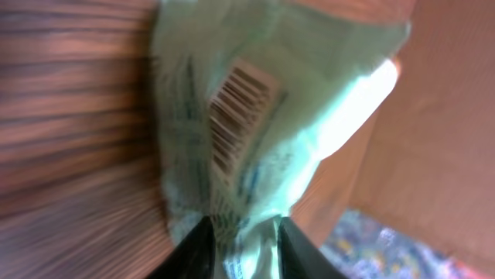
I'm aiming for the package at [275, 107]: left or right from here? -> Right
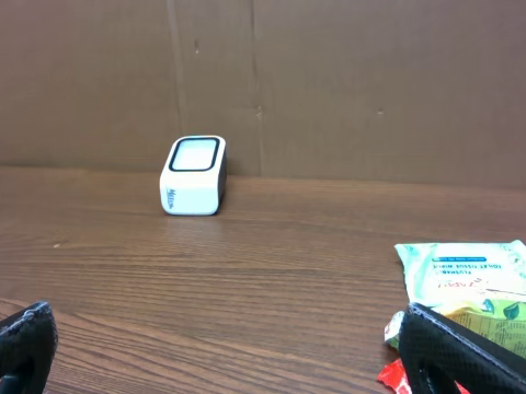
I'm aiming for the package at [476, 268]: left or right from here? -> Right
